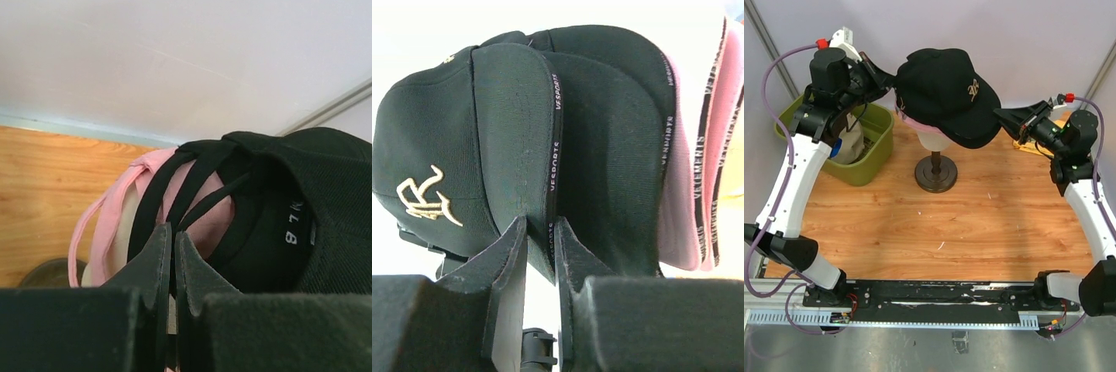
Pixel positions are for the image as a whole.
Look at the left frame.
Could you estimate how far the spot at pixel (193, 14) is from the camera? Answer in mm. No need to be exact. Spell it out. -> four hundred eighty-four millimetres
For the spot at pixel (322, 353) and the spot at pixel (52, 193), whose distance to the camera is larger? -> the spot at pixel (52, 193)
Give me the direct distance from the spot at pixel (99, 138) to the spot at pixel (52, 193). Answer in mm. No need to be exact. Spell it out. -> one hundred sixty-nine millimetres
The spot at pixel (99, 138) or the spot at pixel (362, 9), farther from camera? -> the spot at pixel (99, 138)
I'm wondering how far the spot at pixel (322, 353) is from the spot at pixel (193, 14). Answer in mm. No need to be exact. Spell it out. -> five hundred twenty-six millimetres
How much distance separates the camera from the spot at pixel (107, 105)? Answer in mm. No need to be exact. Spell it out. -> six hundred forty-two millimetres
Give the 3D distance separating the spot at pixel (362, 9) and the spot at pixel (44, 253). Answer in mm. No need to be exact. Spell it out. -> six hundred sixty millimetres
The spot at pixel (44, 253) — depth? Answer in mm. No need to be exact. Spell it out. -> five hundred thirty-three millimetres
